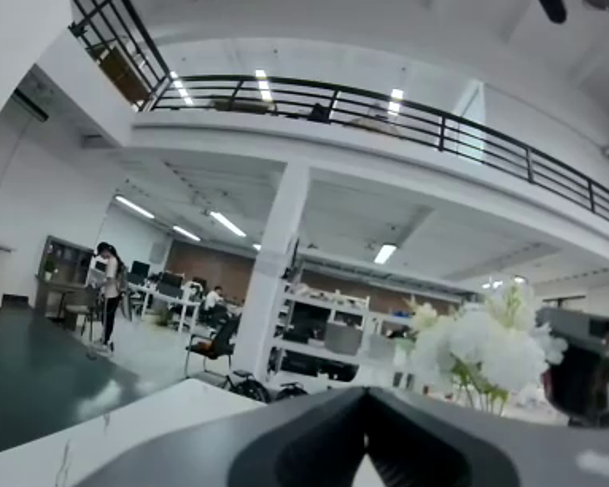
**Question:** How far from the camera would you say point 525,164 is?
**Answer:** 7.9 ft

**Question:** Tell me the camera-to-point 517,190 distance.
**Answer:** 6.5 ft

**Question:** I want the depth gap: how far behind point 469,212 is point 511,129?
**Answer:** 2.1 ft

